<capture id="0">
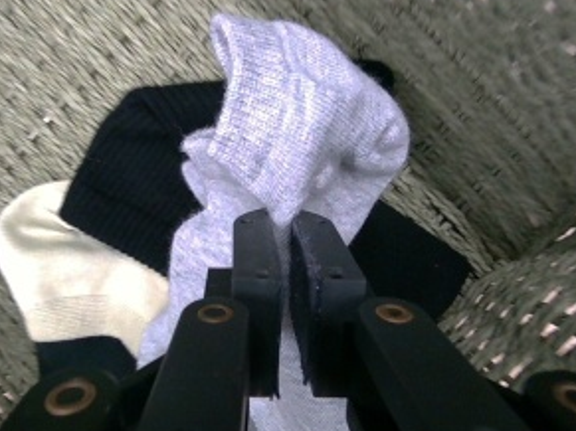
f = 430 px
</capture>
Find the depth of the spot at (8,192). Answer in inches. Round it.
8

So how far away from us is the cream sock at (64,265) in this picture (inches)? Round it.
7

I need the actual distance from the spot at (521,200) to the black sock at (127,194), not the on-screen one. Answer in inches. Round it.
6

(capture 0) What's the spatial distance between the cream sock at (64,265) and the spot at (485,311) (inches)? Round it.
7

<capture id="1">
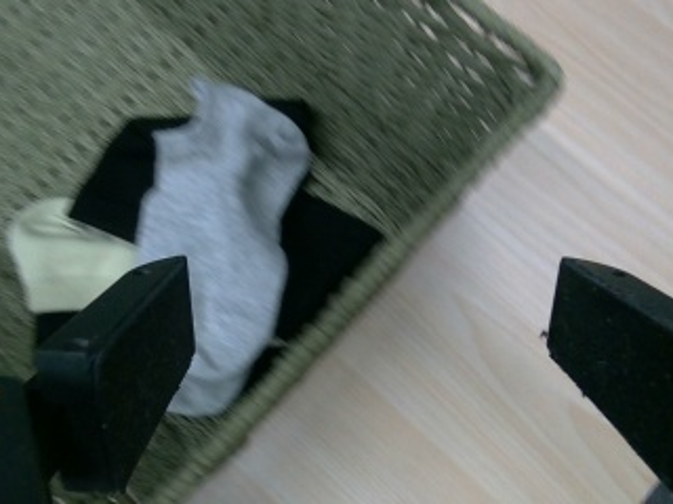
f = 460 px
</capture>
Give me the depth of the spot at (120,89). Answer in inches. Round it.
11

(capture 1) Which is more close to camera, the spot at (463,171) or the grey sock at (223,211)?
spot at (463,171)

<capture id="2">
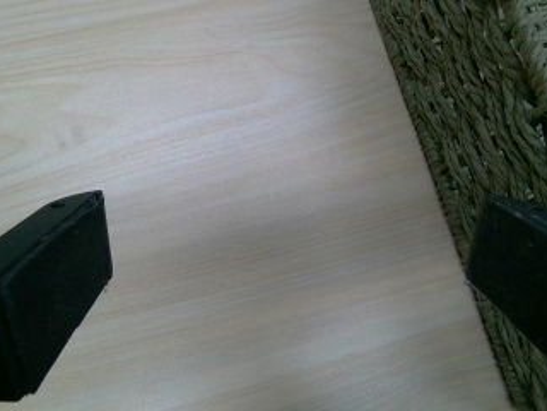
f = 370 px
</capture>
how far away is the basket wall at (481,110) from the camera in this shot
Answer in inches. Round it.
6

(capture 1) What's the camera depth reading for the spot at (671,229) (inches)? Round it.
11

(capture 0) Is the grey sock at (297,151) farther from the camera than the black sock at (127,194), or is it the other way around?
black sock

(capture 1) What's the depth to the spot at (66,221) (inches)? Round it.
10

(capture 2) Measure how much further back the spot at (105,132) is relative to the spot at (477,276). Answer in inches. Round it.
3

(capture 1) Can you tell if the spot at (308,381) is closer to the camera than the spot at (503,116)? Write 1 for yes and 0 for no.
0

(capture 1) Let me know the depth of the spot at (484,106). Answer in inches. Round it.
8

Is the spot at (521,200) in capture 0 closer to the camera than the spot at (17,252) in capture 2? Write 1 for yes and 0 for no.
0

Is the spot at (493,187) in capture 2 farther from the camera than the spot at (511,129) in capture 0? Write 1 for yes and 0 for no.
0

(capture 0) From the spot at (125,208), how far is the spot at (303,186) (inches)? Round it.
3

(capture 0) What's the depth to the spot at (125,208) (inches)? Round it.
7

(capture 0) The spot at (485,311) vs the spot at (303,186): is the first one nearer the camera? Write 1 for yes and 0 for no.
0

